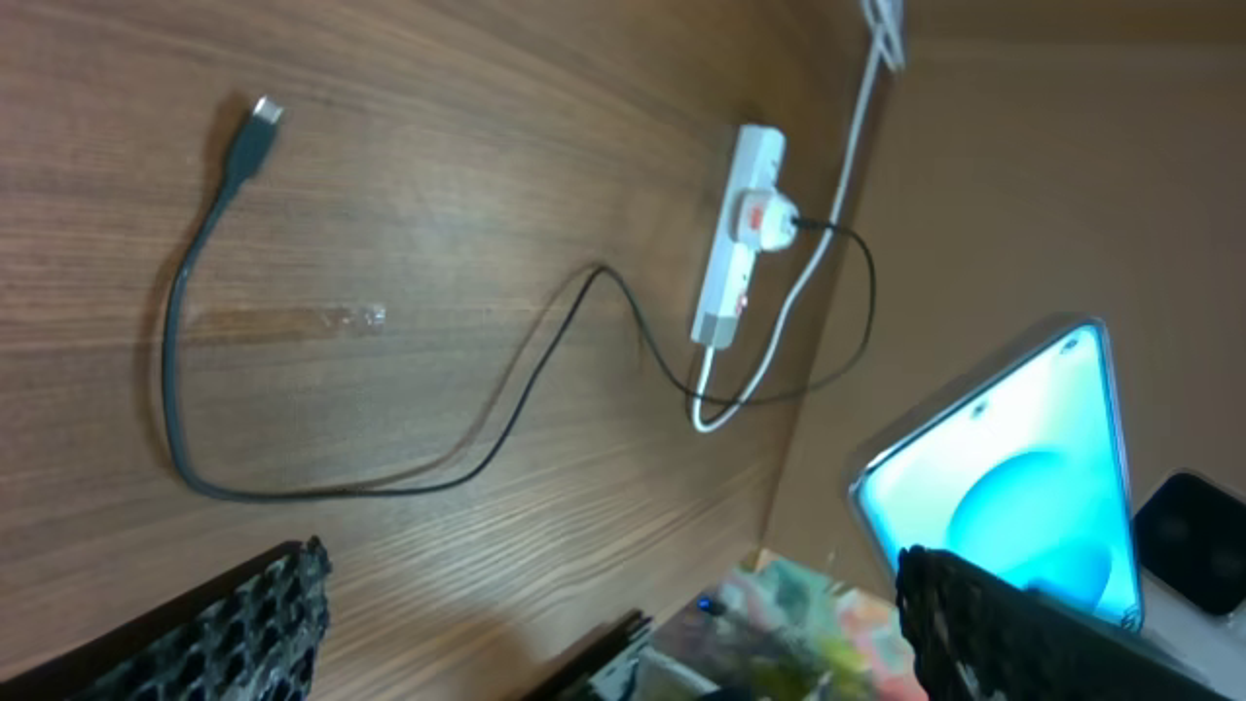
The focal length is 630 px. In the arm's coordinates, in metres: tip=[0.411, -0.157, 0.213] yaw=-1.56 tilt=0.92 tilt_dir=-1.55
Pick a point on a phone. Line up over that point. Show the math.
Phone: at (997, 485)
Where the gripper would land: (104, 274)
Gap right in the picture ≈ 0.110 m
Gap up in the picture ≈ -0.031 m
Picture right, in the arm's axes = (cos(yaw), sin(yaw)) = (cos(-1.56), sin(-1.56)) = (0.011, -1.000)
Picture up, in the arm's axes = (-sin(yaw), cos(yaw)) = (1.000, 0.011)
Move = gap right × picture right + gap up × picture up = 0.110 × (0.011, -1.000) + (-0.031) × (1.000, 0.011) = (-0.030, -0.110) m
Target = tip + move = (0.411, -0.157) + (-0.030, -0.110) = (0.381, -0.267) m
Distance to move = √((-0.030)² + (-0.110)²) = 0.114 m
Lined up before the move (within 0.02 m)? 0.114 ≥ 0.02, so no
